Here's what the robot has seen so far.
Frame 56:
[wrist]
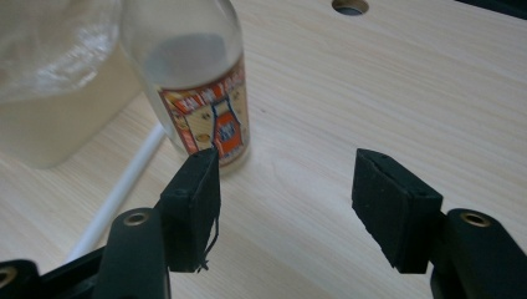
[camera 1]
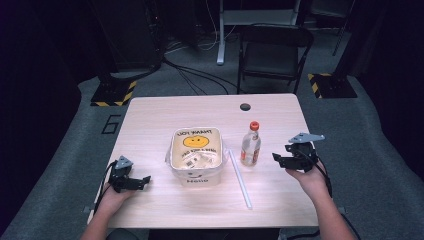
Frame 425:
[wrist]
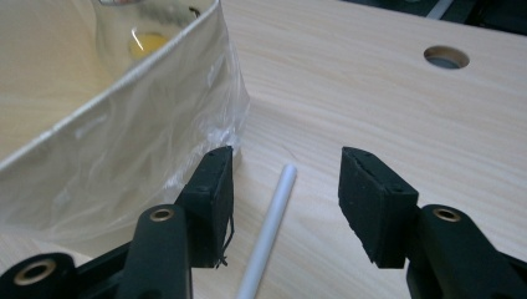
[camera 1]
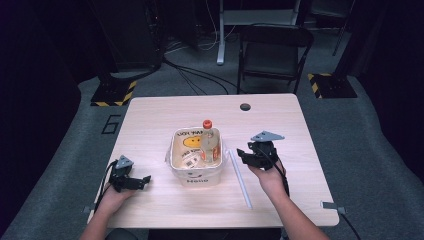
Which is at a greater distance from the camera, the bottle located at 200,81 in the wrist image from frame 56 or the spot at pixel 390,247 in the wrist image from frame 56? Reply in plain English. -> It would be the bottle located at 200,81 in the wrist image from frame 56.
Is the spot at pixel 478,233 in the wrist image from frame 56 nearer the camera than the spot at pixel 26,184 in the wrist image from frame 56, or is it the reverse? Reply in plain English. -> The spot at pixel 478,233 in the wrist image from frame 56 sits closer.
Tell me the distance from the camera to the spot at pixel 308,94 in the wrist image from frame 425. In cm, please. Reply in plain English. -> Around 30.4 centimetres.
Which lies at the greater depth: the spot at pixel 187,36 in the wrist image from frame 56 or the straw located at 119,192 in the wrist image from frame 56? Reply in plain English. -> The straw located at 119,192 in the wrist image from frame 56 is deeper.
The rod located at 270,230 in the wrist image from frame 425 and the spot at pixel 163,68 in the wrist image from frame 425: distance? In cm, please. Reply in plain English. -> About 14.3 centimetres apart.
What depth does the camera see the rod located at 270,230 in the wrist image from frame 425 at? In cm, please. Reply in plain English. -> I'd say 21.1 centimetres.
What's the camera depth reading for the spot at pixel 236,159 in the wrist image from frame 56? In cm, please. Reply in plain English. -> It's about 21.6 centimetres away.
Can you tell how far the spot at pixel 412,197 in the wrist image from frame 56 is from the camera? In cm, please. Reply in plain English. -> Looks like 6.8 centimetres.
